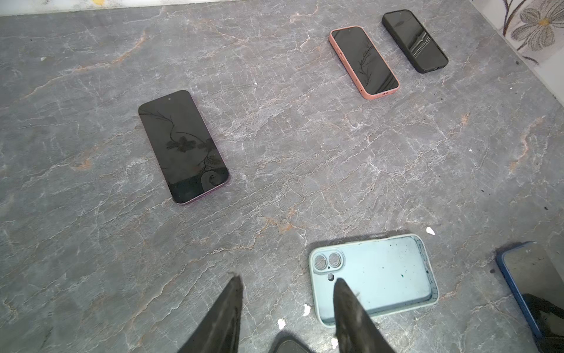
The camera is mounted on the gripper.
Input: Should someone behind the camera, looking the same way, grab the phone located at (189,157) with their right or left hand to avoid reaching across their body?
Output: left
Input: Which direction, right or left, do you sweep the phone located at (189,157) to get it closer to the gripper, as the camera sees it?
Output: right
